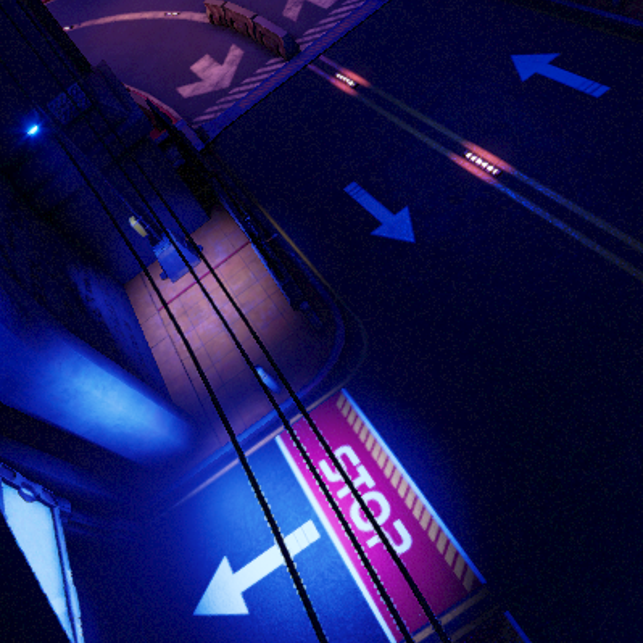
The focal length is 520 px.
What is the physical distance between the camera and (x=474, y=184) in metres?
12.9

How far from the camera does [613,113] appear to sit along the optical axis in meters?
12.6

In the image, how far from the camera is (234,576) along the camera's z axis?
32.8 ft

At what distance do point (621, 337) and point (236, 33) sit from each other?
62.4 feet

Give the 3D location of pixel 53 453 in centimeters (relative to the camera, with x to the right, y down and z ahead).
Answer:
(-545, 269, 990)

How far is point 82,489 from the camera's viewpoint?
9610 millimetres

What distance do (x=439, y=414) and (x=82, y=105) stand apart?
35.5 feet

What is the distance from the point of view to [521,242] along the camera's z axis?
38.3 feet

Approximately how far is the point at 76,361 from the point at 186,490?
14.4 feet

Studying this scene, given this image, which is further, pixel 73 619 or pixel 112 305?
pixel 112 305

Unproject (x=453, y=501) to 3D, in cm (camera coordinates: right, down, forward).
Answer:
(226, 317, 947)

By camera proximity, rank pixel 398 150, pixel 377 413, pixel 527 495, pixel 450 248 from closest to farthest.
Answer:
pixel 527 495
pixel 377 413
pixel 450 248
pixel 398 150

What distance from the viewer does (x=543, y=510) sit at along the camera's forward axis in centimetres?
900

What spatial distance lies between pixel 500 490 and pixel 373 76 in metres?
12.8

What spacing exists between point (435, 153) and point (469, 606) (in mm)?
10339

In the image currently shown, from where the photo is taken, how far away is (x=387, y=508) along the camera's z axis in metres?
9.76

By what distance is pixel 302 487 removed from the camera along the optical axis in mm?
10471

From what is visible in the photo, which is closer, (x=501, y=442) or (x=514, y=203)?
(x=501, y=442)

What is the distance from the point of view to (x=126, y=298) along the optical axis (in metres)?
14.6

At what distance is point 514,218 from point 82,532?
11.2 m

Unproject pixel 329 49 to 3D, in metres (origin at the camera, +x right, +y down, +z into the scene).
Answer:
(0.19, -9.51, 18.09)

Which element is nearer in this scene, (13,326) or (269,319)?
(13,326)

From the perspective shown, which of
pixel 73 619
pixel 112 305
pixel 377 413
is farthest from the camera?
pixel 112 305
